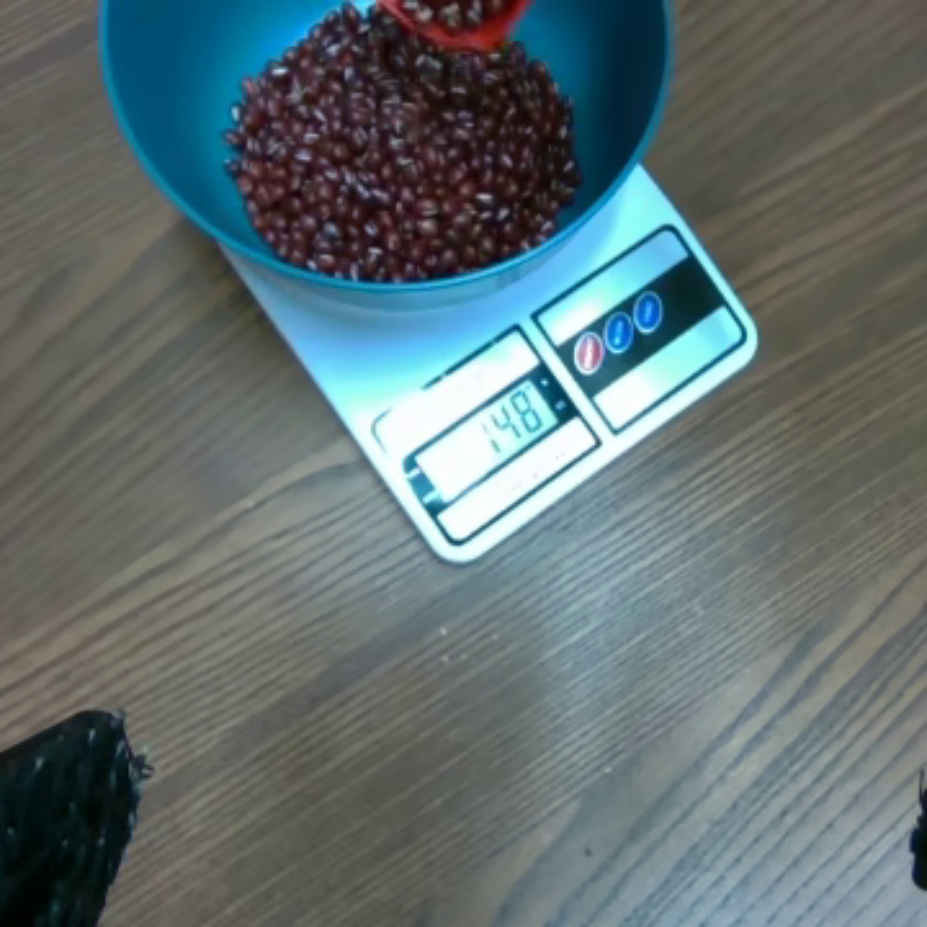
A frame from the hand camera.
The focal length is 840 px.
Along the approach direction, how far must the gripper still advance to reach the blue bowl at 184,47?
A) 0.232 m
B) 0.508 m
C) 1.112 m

A)

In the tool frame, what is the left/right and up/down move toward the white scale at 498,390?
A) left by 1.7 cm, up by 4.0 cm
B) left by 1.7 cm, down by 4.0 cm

B)

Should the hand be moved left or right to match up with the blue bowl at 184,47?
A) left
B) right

A)

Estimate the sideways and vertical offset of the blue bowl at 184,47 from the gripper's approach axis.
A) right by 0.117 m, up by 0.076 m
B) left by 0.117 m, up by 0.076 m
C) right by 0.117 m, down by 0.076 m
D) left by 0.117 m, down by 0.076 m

B)

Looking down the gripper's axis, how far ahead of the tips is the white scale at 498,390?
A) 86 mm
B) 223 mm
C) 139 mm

B)

